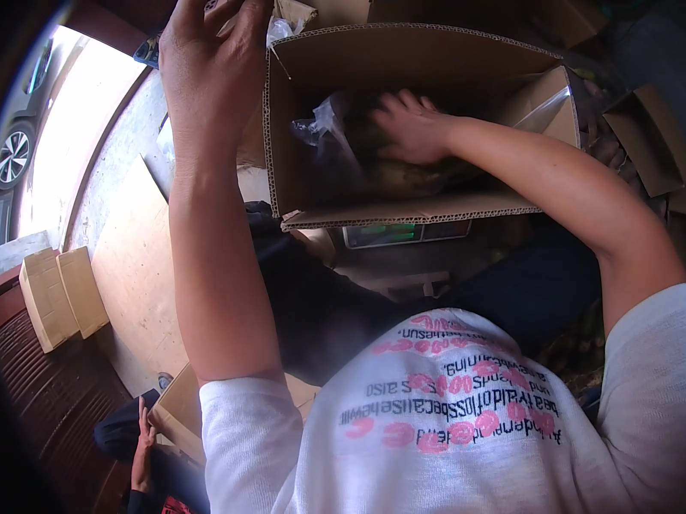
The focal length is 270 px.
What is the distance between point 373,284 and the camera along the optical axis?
2.172 feet

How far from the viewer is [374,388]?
0.218m

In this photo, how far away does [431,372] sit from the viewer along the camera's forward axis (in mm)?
220

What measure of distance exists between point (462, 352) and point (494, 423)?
0.293 feet

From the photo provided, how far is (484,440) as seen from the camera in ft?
0.474

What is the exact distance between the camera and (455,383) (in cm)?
20.3

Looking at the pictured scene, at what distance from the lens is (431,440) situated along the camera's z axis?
16.4 cm

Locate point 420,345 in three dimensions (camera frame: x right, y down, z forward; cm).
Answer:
(8.1, 9.6, 26.3)

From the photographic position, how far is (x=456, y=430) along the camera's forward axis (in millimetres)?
167

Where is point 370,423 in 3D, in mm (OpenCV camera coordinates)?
(16, 135, 183)

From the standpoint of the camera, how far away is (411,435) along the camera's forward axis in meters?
0.167

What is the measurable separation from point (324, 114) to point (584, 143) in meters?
0.782

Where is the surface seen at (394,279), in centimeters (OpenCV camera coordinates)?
(12.8, 5.8, 65.8)

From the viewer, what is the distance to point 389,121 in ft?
0.997
